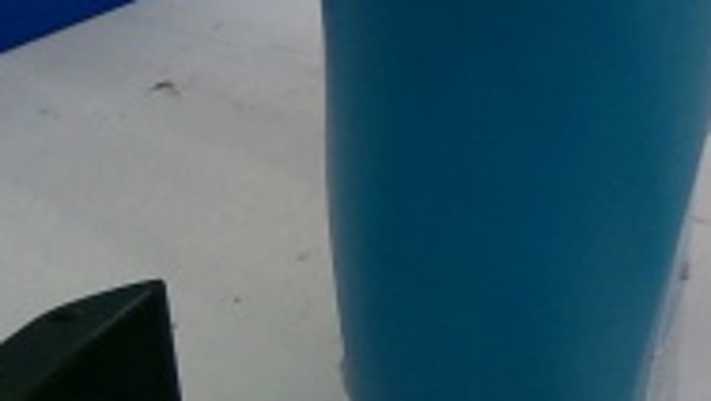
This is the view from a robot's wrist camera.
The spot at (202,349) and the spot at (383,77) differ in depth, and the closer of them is the spot at (383,77).
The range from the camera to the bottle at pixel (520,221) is 0.086 m.
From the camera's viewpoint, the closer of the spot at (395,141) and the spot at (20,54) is the spot at (395,141).
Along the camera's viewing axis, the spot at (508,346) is 0.094 m out.
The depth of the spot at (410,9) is 0.081 m.
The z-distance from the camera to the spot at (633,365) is 0.098 m.
